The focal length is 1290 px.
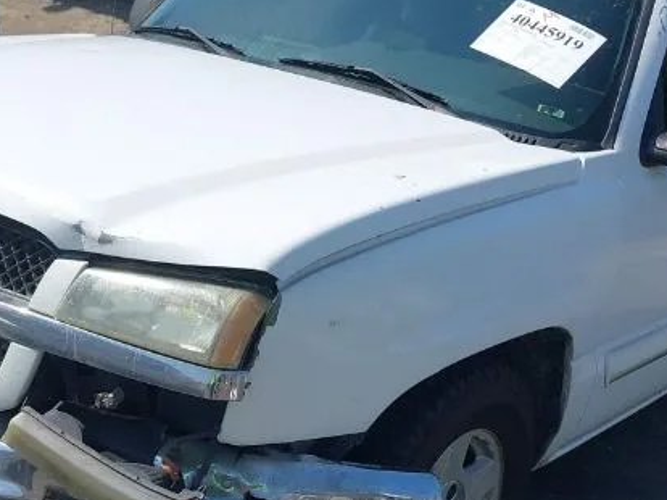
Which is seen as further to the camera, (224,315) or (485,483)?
(485,483)

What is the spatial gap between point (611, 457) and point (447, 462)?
2.15 m

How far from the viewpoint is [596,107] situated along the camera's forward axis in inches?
153

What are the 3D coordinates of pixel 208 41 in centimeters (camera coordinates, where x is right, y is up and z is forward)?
(-41, 69, 435)

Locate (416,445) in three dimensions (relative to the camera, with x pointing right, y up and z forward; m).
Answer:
(0.20, -0.46, 3.04)

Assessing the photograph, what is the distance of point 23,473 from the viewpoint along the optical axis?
8.65ft

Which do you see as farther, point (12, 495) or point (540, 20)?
point (540, 20)

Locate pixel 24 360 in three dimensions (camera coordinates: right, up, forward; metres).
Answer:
(-0.65, -0.23, 2.70)

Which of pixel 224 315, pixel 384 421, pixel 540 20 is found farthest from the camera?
pixel 540 20

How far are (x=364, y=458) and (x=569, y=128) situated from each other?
132 cm

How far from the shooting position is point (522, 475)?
3.68 m

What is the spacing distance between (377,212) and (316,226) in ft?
0.65

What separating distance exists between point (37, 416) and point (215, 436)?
1.19 ft

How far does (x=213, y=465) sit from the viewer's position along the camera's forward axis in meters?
2.63

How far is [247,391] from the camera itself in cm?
259

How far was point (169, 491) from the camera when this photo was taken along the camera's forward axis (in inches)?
101

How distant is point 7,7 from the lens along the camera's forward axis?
51.4 ft

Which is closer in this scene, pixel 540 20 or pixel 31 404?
pixel 31 404

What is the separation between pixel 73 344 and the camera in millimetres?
2578

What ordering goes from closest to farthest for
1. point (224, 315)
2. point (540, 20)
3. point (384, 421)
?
1. point (224, 315)
2. point (384, 421)
3. point (540, 20)

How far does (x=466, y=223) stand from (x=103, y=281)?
3.16ft

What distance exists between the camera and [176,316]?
2587 millimetres

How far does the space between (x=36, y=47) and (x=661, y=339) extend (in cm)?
223
